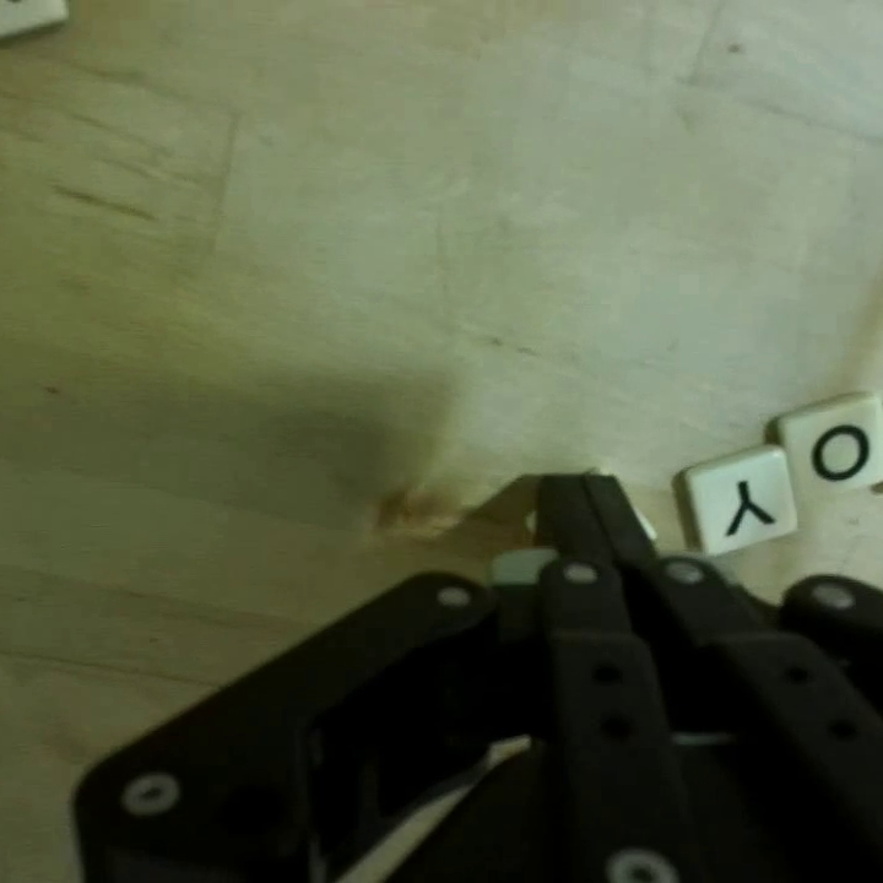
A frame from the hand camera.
The estimated depth of the tile at (740, 486) from the camera is 17 cm.
Side to side, the width of the tile at (740, 486) is about 2 cm.
